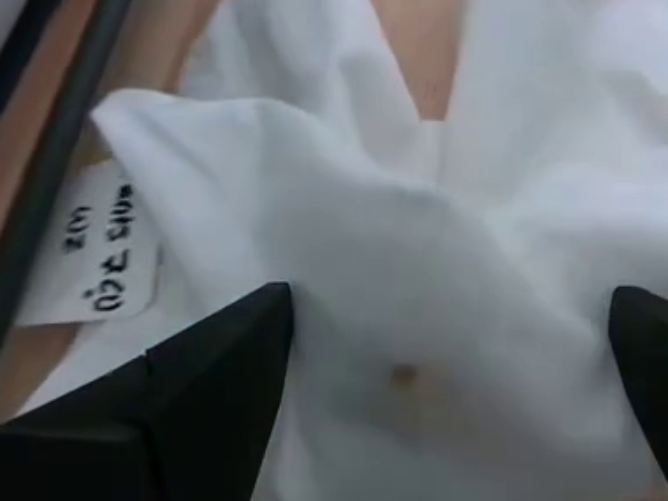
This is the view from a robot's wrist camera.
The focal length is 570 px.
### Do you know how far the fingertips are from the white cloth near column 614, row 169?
0.05 metres away.

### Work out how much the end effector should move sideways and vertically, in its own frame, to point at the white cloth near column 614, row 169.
The gripper should go 0.04 metres to the right and 0.02 metres up.

